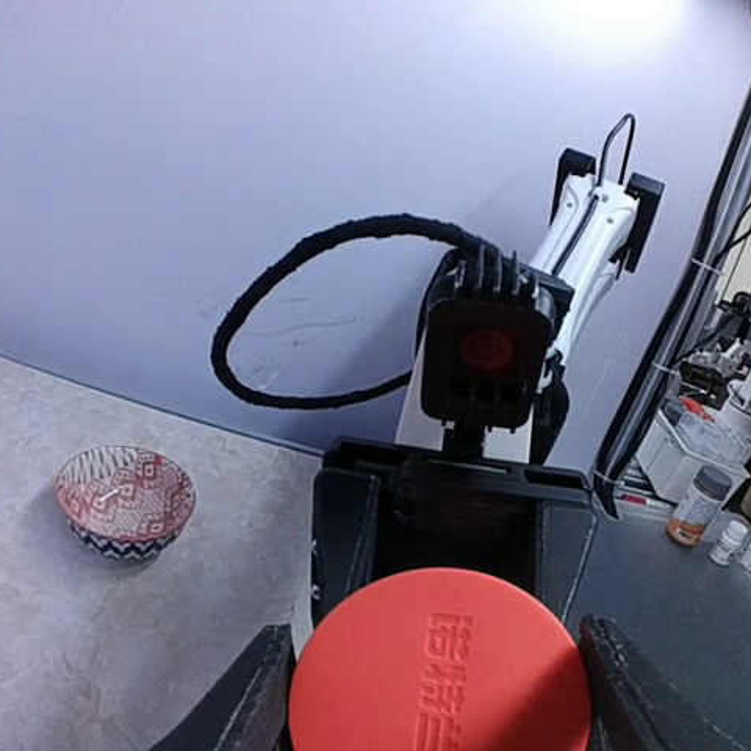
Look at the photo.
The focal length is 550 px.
1. Is the red-and-white patterned bowl seen at (127, 499) positioned on the right or on the left of the round red cap seen at (437, 657), as seen in the image?
left
2. would the gripper's fingertips end up short of the red-and-white patterned bowl seen at (127, 499) after going 120 mm forward? Write 1 for yes and 0 for no.
1
3. If the robot picked up the round red cap seen at (437, 657) and set it down at the red-and-white patterned bowl seen at (127, 499), would the object move farther from the camera or closer to the camera?
farther
